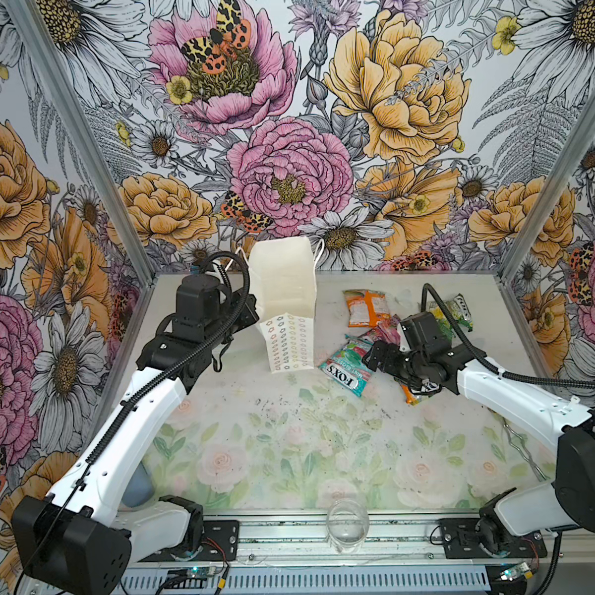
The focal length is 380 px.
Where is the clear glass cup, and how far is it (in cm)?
(347, 517), 78.6 cm
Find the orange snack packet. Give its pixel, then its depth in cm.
(366, 307), 110.8 cm
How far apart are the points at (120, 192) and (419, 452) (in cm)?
103.0
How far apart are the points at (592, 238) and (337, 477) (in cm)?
82.5
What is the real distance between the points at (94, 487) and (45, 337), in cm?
53.5
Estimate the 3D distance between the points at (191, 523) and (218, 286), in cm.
42.2
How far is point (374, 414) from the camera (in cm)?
93.0
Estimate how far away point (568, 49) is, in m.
0.795
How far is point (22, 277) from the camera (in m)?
0.734
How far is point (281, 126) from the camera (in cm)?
91.2
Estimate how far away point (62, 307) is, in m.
0.855
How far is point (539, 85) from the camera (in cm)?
84.9
